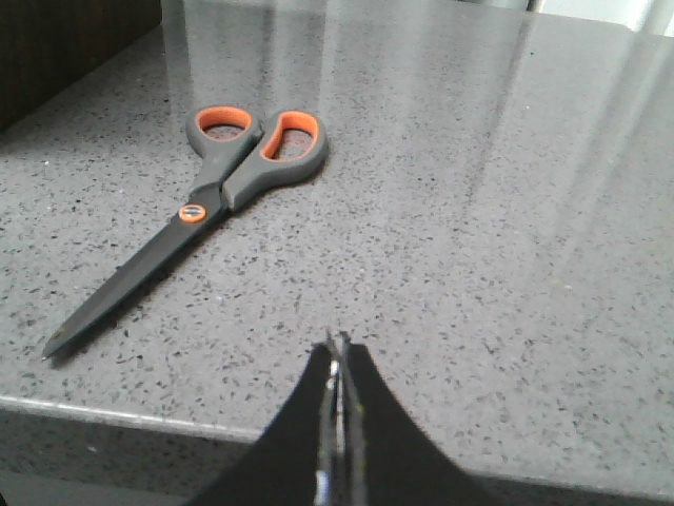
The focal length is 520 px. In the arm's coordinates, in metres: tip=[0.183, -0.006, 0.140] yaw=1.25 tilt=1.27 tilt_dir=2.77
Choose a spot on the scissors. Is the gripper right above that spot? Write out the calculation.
Scissors: pixel (220, 190)
Spot straight below the gripper: (319, 487)
Gap right in the picture ≈ -0.051 m
Gap up in the picture ≈ 0.139 m
Picture right, in the arm's axes = (cos(yaw), sin(yaw)) = (cos(1.25), sin(1.25)) = (0.315, 0.949)
Picture up, in the arm's axes = (-sin(yaw), cos(yaw)) = (-0.949, 0.315)
Move = gap right × picture right + gap up × picture up = -0.051 × (0.315, 0.949) + 0.139 × (-0.949, 0.315) = (-0.148, -0.005) m
New position = tip + move = (0.183, -0.006) + (-0.148, -0.005) = (0.035, -0.011) m
Distance to move = √((-0.148)² + (-0.005)²) = 0.148 m
Lined up (within 0.02 m)? 0.148 ≥ 0.02, so no
